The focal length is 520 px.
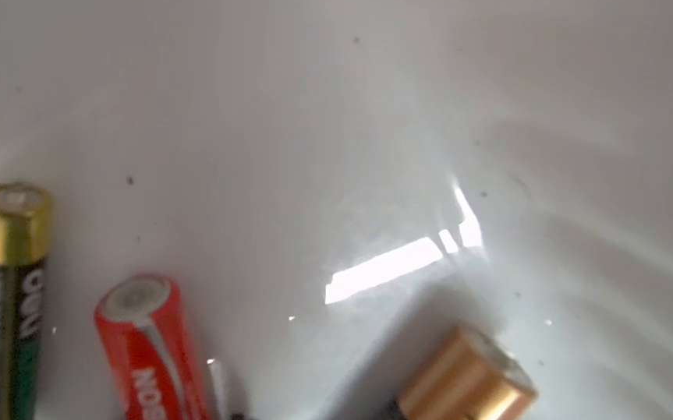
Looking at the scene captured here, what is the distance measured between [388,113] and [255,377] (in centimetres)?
4.9

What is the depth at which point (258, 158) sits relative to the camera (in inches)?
3.12

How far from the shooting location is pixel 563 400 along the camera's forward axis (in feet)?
0.380

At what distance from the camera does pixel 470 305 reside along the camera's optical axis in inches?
3.91

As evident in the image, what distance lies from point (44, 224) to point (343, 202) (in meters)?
0.047

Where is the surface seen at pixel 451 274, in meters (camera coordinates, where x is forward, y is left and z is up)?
(0.096, -0.017, -0.009)

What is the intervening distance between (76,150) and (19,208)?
0.47 inches

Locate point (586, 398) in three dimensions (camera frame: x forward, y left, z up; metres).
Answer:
(0.118, -0.043, -0.031)

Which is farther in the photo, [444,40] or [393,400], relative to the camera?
[393,400]

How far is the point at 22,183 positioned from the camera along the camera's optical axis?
0.232 ft

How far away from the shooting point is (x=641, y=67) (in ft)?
0.288

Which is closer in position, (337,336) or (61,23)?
(61,23)

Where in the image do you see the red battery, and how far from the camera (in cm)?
(157, 393), 8.2 cm

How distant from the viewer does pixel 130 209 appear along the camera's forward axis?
0.254 ft

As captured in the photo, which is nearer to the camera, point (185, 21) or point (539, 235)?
point (185, 21)

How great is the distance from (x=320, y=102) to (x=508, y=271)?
4.3cm

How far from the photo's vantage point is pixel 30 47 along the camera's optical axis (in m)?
0.063

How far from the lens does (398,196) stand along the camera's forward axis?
0.087 metres
